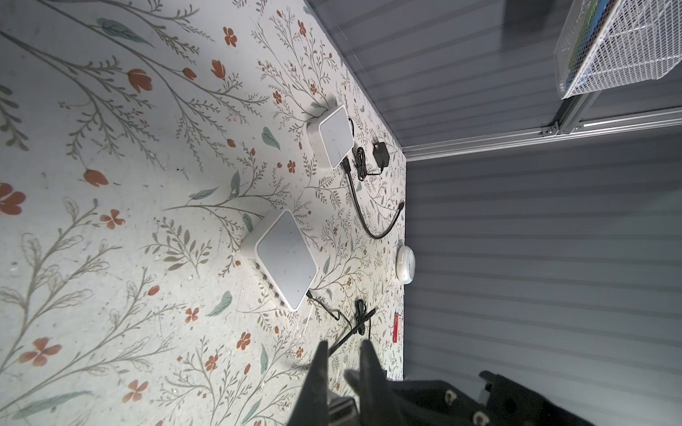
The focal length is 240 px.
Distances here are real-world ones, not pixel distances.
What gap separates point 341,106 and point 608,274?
77.8 centimetres

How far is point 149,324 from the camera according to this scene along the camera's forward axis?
18.4 centimetres

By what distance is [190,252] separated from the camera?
211 millimetres

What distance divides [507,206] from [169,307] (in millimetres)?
852

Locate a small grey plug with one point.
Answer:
(340, 408)

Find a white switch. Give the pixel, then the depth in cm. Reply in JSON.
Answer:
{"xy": [286, 257], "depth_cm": 28.4}

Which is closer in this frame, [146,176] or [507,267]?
[146,176]

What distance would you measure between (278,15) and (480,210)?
737mm

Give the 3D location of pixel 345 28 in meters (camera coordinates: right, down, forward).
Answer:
(0.008, -0.318, 0.453)

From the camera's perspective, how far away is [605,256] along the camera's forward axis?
62.2 cm

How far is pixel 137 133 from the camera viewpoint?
18.1cm

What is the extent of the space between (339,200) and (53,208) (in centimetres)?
34.1

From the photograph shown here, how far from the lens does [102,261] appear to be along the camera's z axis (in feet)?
0.530

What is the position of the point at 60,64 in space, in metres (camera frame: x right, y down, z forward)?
(-0.167, -0.083, 0.149)

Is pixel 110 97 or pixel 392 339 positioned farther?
pixel 392 339

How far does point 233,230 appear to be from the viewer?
0.815 feet

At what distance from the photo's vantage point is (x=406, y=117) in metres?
0.721

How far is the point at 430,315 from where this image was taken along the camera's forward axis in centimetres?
79.9

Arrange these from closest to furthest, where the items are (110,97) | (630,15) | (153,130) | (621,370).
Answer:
(110,97) < (153,130) < (630,15) < (621,370)
